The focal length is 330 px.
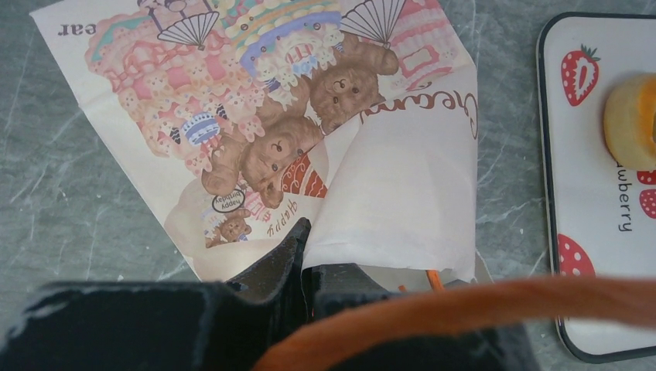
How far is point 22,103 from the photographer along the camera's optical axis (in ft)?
0.897

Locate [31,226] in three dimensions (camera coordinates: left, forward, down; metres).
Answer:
(0.242, 0.270, 0.032)

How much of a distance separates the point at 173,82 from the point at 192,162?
2.83 inches

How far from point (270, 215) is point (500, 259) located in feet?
0.766

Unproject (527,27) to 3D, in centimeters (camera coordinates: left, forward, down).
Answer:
(-21.3, 34.9, -17.0)

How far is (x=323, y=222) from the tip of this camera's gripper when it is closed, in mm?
19

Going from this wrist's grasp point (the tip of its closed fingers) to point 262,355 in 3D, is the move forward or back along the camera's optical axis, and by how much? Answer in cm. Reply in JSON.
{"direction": "back", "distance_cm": 9.2}

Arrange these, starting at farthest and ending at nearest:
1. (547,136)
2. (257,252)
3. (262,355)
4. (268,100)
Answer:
1. (547,136)
2. (268,100)
3. (257,252)
4. (262,355)

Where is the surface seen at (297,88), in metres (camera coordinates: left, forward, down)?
(0.026, 0.295, -0.088)

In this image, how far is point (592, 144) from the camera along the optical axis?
0.351 meters

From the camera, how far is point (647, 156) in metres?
0.319

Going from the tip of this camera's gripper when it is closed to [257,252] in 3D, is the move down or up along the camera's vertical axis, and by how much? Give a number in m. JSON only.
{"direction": "down", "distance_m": 0.034}

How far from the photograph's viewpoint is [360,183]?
140mm

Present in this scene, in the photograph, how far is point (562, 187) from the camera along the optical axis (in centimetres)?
34.3

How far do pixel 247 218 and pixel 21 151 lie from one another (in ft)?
0.638

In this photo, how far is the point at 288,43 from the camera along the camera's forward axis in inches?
11.65

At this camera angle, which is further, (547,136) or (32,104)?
(547,136)

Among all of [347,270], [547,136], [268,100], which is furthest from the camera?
[547,136]

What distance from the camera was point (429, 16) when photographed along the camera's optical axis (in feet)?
1.076

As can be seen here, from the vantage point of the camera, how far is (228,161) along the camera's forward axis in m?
0.282

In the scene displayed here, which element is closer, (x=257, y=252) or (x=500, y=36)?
(x=257, y=252)

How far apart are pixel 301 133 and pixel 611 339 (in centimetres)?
37.9

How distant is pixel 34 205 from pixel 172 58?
16.7 cm

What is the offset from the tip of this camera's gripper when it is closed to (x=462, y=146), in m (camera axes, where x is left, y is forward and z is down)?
(-0.071, 0.010, -0.037)

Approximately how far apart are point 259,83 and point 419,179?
198 millimetres

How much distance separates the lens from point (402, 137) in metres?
0.154

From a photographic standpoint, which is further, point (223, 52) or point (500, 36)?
point (500, 36)
